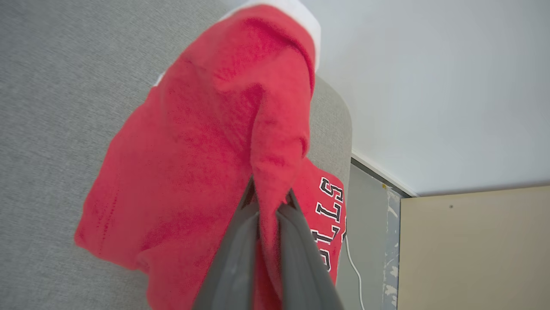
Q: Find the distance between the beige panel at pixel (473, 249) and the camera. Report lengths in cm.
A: 76.8 centimetres
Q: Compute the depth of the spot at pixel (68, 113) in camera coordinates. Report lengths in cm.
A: 17.0 centimetres
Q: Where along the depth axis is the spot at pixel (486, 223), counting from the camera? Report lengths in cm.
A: 77.6 centimetres
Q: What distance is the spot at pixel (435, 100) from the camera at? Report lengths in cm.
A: 49.9 centimetres
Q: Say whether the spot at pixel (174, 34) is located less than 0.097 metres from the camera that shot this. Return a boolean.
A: false
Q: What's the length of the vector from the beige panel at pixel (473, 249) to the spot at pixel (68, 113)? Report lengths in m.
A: 1.162 metres
